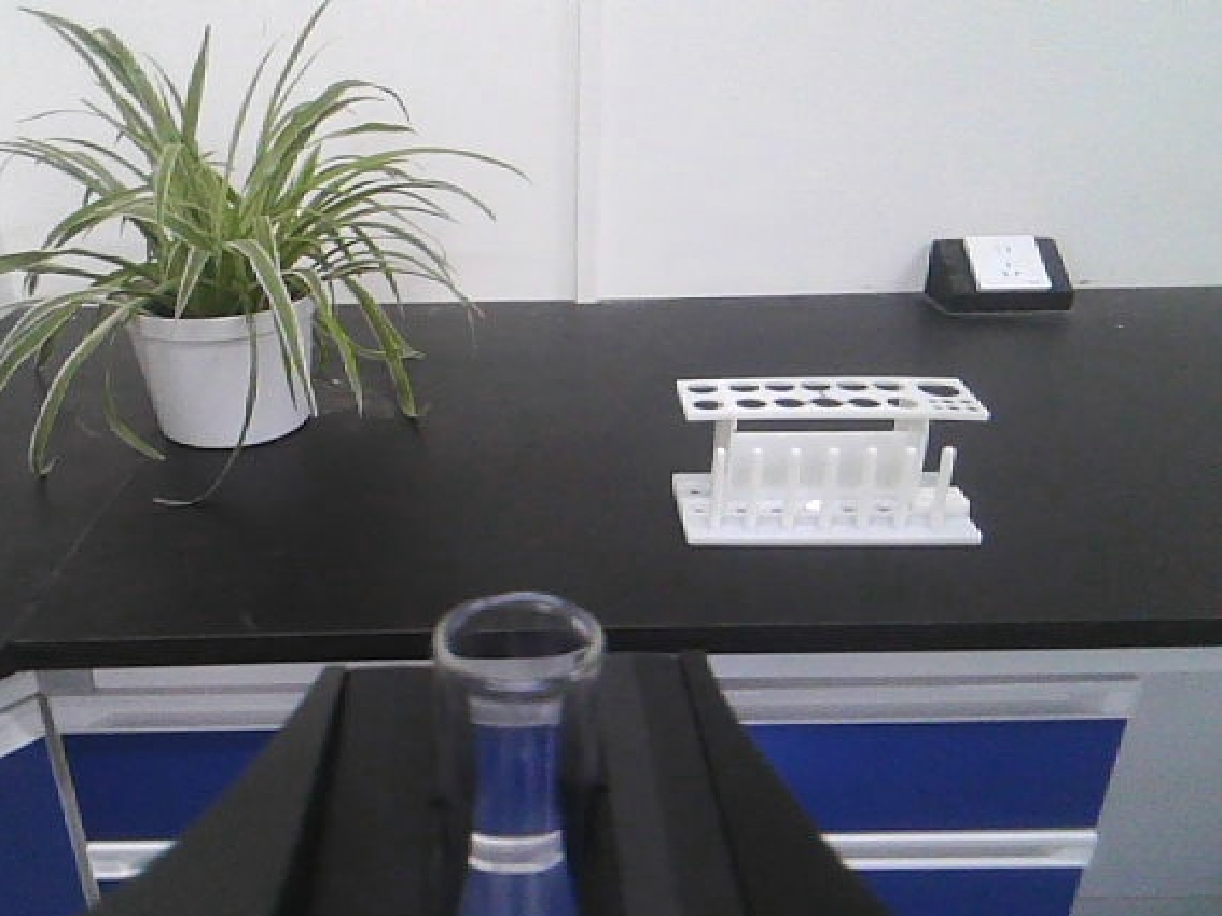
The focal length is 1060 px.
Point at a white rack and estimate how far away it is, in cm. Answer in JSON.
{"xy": [822, 483], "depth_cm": 81.8}
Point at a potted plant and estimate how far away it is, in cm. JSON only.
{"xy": [266, 236], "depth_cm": 85.2}
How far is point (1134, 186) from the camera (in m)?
1.292
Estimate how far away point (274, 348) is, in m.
0.929
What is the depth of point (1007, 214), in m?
1.306
